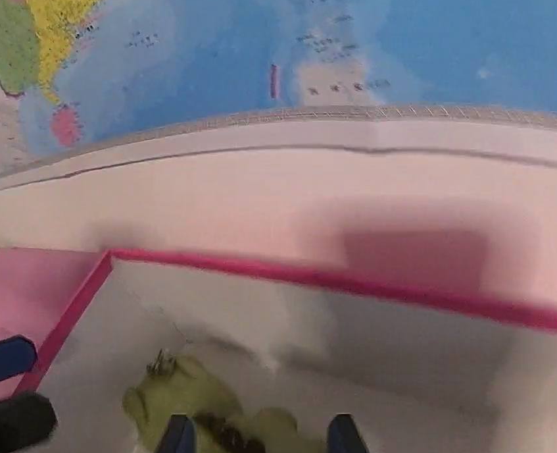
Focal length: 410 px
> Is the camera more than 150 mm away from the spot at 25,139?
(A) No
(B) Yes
(B)
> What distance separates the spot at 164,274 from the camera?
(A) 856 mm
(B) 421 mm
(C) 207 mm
(C)
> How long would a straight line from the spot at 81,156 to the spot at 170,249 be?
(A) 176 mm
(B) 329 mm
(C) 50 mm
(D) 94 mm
(D)
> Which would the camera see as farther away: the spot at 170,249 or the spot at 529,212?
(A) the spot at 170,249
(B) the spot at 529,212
(A)
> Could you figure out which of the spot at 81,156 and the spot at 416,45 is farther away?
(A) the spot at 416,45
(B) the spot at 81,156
(B)
